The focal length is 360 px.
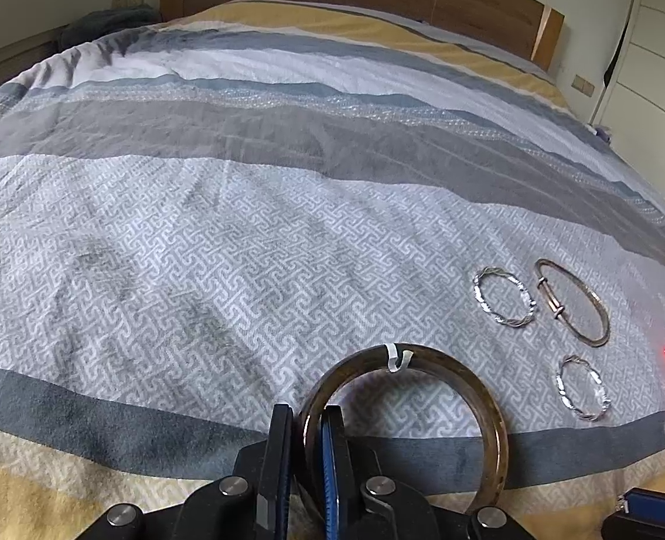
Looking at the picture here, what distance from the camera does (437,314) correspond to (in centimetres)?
16.0

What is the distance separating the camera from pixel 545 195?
303 mm

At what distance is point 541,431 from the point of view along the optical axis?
0.412ft

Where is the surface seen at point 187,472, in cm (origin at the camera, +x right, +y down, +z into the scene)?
(-4.4, 6.1, 9.1)

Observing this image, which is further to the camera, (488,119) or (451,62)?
(451,62)

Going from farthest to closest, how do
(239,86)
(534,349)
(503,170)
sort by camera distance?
1. (239,86)
2. (503,170)
3. (534,349)

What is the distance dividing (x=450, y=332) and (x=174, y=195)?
0.541ft

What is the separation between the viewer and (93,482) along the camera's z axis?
78 millimetres

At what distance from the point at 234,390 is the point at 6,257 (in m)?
0.145

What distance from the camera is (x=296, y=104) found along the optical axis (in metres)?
0.365

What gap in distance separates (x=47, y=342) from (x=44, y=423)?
3.5 cm

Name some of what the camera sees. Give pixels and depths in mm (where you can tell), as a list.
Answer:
- brown amber bangle (486, 405)
- striped bedspread (181, 250): 160 mm

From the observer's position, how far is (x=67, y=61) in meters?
0.475

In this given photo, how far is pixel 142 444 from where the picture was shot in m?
0.093

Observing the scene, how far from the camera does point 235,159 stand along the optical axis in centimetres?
24.0

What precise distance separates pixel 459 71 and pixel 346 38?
35.4 cm

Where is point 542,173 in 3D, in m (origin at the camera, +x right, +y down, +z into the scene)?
(0.239, -0.118, 0.353)

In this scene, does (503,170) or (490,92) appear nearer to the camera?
(503,170)
